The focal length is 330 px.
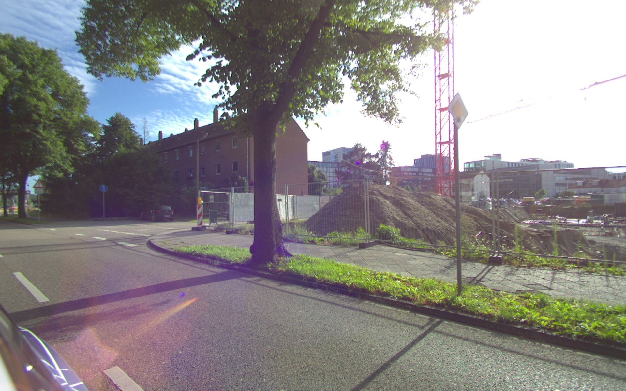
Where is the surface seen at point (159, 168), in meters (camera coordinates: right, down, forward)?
(-15.14, -2.53, 33.14)

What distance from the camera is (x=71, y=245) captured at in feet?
38.2

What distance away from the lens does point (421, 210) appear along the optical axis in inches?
652

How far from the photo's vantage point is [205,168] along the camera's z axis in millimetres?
40622

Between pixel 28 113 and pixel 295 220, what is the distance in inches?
1032

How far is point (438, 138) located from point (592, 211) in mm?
39081

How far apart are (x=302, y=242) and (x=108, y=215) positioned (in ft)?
96.6

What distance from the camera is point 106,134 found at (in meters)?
39.8

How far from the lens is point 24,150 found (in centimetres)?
3046

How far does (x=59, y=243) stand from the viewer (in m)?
11.9

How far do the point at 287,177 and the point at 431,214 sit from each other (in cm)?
2422

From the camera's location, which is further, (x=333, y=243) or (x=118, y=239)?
(x=118, y=239)

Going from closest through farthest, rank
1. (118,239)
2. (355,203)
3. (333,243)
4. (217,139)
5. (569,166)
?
1. (569,166)
2. (333,243)
3. (118,239)
4. (355,203)
5. (217,139)

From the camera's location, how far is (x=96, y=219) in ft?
92.1

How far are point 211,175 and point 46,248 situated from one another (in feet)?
96.5

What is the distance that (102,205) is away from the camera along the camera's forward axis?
31.2m

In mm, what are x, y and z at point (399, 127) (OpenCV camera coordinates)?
(3207, -2296, 11424)

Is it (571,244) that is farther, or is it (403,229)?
(571,244)

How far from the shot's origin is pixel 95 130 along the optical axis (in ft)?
116

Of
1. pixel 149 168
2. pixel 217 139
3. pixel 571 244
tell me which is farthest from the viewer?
pixel 217 139

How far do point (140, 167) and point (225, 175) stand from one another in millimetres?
8879

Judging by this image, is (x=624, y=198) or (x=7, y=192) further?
(x=624, y=198)

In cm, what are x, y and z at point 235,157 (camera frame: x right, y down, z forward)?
(-821, -406, 3656)
